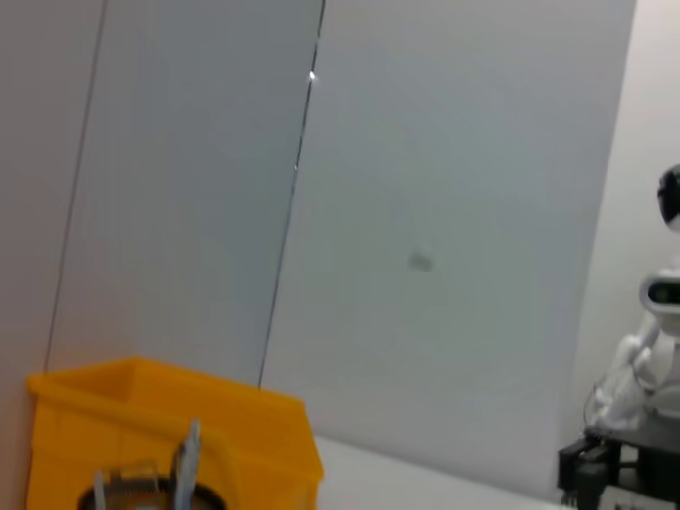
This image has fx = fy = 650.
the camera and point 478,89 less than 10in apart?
No.
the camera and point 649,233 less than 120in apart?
Yes.
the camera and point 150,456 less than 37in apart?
Yes.
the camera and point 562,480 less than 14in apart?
No.
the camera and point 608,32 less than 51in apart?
Yes.
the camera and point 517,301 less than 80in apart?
Yes.
